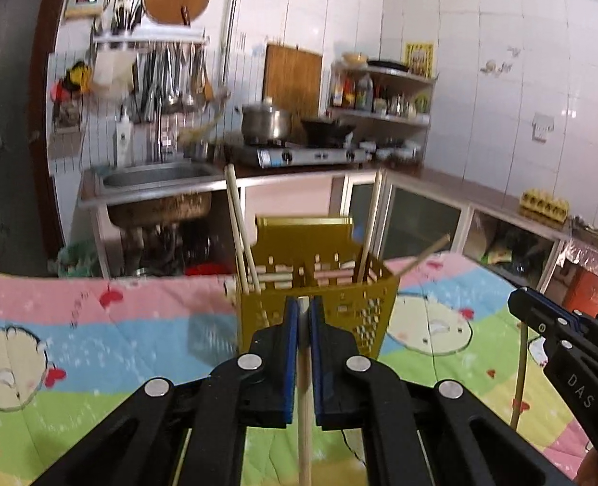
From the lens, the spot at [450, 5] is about 1.41 m away.
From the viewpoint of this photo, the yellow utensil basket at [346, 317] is 0.27 m away.
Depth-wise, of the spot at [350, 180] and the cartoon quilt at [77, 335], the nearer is the cartoon quilt at [77, 335].
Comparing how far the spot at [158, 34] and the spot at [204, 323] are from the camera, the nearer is the spot at [204, 323].
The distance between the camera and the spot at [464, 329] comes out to 0.38 m.
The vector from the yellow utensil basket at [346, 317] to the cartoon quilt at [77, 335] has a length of 0.33 m.
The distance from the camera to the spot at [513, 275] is 1.18 m.
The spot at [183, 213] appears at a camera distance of 1.08 m.
